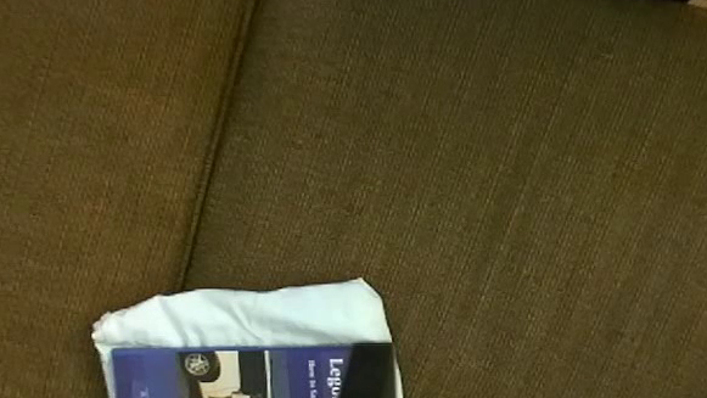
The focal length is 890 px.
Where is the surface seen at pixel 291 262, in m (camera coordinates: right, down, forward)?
(-0.050, 0.053, 0.747)

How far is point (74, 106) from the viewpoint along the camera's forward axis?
762 millimetres

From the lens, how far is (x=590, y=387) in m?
0.703

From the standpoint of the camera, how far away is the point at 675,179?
68.7 cm

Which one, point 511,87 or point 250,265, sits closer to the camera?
point 511,87

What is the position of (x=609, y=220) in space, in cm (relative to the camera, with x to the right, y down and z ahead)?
(20.4, 1.7, 69.6)

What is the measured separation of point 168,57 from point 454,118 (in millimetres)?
234

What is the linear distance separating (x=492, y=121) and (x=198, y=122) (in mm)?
239

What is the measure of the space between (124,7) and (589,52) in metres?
0.370

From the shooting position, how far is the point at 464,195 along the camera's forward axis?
714 millimetres

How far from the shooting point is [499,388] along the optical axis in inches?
28.13

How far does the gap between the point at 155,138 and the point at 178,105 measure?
0.107ft

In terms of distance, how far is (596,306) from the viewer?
27.53 inches

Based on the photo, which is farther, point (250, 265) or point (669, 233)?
point (250, 265)

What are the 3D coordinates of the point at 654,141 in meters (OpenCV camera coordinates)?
(0.237, -0.046, 0.689)

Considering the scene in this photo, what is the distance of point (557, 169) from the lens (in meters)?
0.701

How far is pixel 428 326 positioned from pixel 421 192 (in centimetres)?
10.9

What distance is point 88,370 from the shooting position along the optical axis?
2.526 feet

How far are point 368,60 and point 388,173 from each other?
91 millimetres

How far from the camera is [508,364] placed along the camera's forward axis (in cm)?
71.3

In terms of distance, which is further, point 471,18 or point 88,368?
point 88,368
